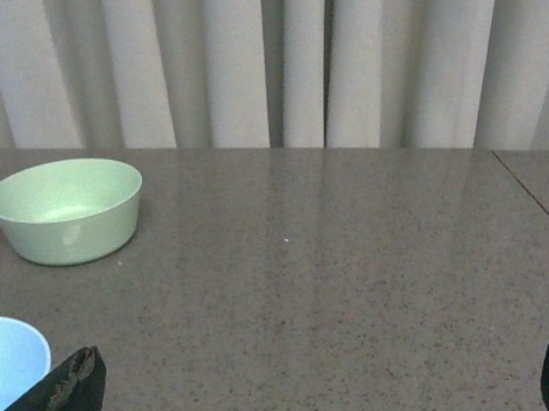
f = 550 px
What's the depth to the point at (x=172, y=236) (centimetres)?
45.0cm
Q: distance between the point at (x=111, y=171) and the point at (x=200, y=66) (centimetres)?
19.3cm
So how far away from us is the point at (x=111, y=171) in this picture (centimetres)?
48.1cm
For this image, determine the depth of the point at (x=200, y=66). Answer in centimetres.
61.5cm
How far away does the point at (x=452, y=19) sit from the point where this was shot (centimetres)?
56.9cm
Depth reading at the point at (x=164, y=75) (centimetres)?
61.9cm
